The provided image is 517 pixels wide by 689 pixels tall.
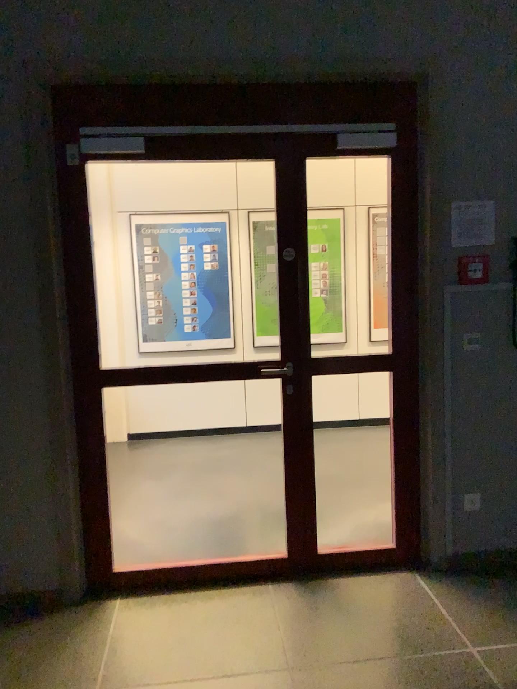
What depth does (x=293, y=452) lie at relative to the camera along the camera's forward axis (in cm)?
282

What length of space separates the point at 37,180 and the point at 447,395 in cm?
218

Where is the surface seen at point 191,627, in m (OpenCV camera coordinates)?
(-0.29, 1.26, 2.48)

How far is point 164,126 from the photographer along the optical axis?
2582 millimetres

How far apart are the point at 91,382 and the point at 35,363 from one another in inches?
10.7

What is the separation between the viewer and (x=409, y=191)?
8.96ft

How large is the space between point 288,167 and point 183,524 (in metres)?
2.18

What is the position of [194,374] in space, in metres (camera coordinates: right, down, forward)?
(-0.31, 0.18, 2.78)

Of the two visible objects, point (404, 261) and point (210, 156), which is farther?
point (404, 261)

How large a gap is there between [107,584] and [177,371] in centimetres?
108

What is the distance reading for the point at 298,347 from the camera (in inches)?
109

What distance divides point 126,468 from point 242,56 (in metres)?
3.26

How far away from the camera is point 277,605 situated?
2.61m

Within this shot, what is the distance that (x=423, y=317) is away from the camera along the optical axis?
9.09ft

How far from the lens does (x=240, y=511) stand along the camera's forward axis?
145 inches

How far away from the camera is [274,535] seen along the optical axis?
131 inches

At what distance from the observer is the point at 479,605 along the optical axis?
99.6 inches

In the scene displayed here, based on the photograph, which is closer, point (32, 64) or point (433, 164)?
point (32, 64)

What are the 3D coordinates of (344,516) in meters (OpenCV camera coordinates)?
(0.55, 1.12, 3.57)

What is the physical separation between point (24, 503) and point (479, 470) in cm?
222
